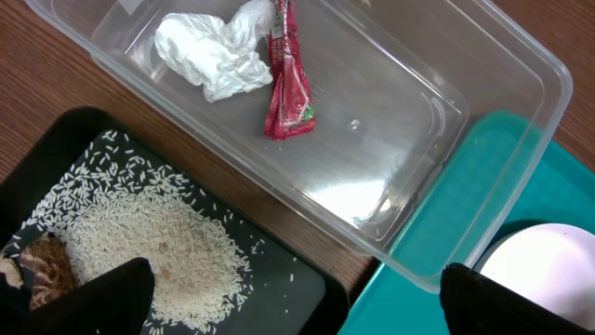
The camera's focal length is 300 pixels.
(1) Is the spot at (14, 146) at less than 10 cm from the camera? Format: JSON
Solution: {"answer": false}
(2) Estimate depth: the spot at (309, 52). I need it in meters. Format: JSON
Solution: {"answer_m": 0.291}
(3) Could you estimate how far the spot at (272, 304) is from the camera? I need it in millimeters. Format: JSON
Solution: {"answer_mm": 274}
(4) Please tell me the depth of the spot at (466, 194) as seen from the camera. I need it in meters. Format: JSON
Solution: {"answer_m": 0.305}
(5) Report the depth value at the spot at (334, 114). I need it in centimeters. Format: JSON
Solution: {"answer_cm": 29.1}
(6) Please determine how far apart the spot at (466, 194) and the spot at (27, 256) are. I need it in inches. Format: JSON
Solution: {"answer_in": 15.2}
